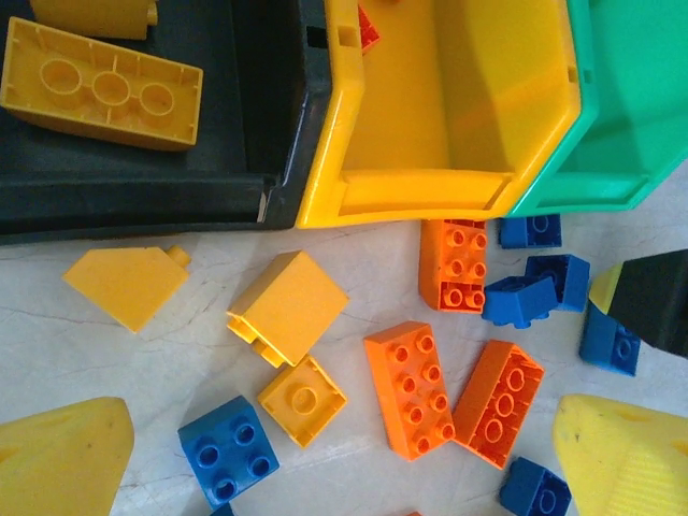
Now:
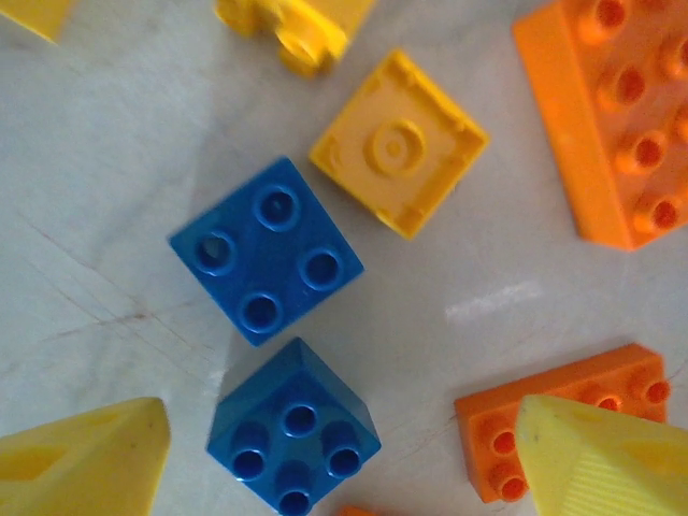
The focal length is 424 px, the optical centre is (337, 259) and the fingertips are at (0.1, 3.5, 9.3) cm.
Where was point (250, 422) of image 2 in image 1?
out of view
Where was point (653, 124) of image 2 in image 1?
[419, 401]
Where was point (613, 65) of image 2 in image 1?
[403, 374]
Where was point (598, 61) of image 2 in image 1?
[396, 372]
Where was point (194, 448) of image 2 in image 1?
out of view
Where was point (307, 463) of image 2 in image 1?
out of view
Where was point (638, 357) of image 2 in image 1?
out of view
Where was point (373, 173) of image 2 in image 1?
[290, 412]
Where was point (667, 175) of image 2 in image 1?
[424, 426]
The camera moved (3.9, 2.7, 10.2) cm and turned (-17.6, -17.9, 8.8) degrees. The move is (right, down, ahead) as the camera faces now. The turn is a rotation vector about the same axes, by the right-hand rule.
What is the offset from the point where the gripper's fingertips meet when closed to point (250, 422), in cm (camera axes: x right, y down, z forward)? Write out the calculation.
Match in image 1: out of view, so can't triangulate
Estimated depth: about 10.1 cm
Right of the camera = (x - centre x) * depth / focal length = (250 - 337) * 10.1 / 424 = -2.1 cm
Down from the camera = (y - centre y) * depth / focal length = (422 - 259) * 10.1 / 424 = 3.9 cm
Offset = (right, down, depth) - fingertips = (-2.1, 3.9, 10.1) - (0.1, 3.5, 9.3) = (-2.2, 0.4, 0.8) cm
Between the fingers? maybe
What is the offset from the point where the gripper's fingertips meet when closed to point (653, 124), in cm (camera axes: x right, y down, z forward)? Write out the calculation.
Match in image 1: (419, 401)
Lens distortion: small
With the camera's turn undone = (419, 401) rotated by (17.6, 17.9, -8.8) degrees = (575, 248)
Disparity in y = 248 - 124 = 124 px
Pixels from centre = 248 - 259 = -11 px
Depth = (focal length * move down - pixels from centre * move ahead) / disparity = (424 * 2.7 - (-11) * 10.2) / 124 = (1144.8 - (-112.2)) / 124 = 1257 / 124 = 10.1 cm
Right of the camera = (x - centre x) * depth / focal length = (653 - 337) * 10.1 / 424 = 7.5 cm
Down from the camera = (y - centre y) * depth / focal length = (124 - 259) * 10.1 / 424 = -3.2 cm
Offset = (right, down, depth) - fingertips = (7.5, -3.2, 10.1) - (0.1, 3.5, 9.3) = (7.4, -6.7, 0.8) cm
Between the fingers? no
